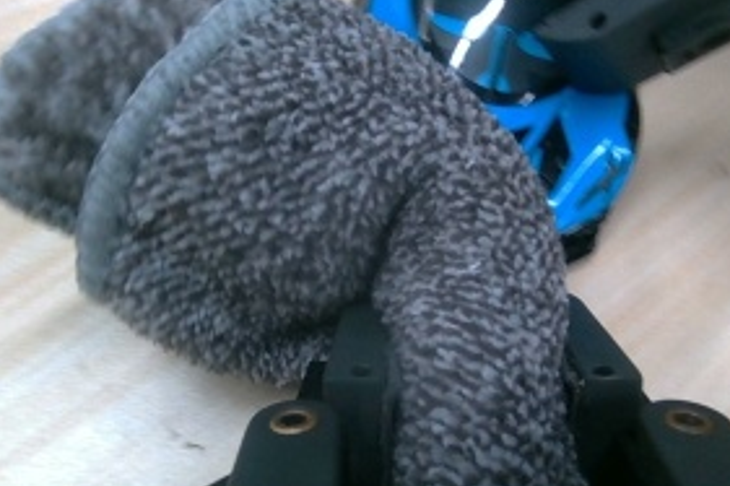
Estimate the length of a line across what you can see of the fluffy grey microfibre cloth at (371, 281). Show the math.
Actual span ≈ 5.1 cm
Opposite edges: (261, 378), (519, 152)
Apparent span = √((519 − 261)² + (378 − 152)²) = 343 px
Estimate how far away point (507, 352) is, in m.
0.070
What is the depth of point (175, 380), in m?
0.114
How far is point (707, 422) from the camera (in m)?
0.067
